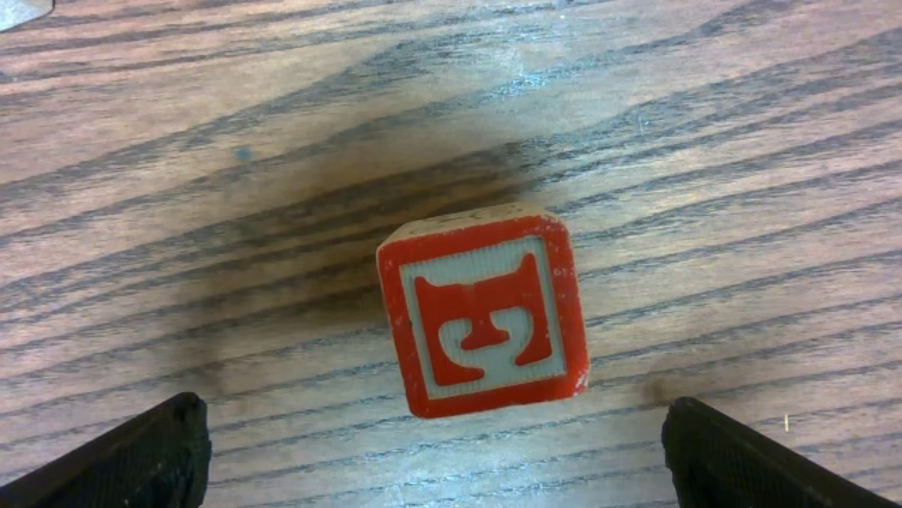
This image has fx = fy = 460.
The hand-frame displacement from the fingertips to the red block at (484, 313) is 6 millimeters right, 33 millimeters up and 11 millimeters back.
